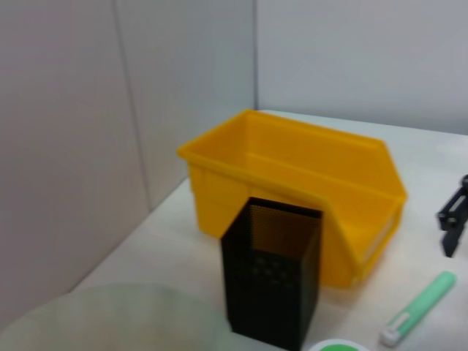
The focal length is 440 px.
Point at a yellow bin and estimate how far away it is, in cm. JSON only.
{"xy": [259, 155], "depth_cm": 58.5}
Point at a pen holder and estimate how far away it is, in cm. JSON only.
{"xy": [270, 244], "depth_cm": 43.7}
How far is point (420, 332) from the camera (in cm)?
41.3
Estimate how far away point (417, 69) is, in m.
0.77
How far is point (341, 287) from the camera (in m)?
0.47
